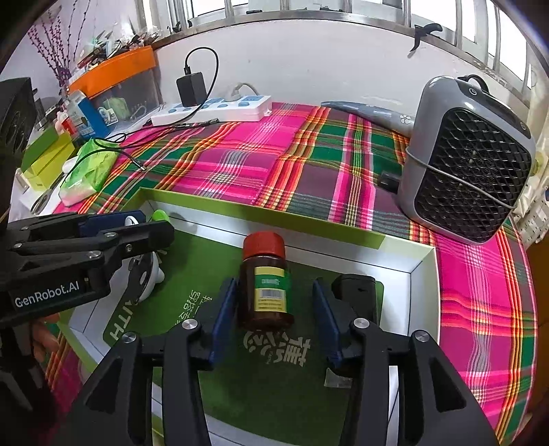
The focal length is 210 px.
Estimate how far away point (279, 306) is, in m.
0.100
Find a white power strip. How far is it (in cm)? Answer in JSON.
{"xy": [248, 109], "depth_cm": 29.2}
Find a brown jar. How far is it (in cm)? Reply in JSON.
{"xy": [264, 296], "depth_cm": 10.1}
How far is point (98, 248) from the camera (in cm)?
7.4
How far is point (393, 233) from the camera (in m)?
0.157
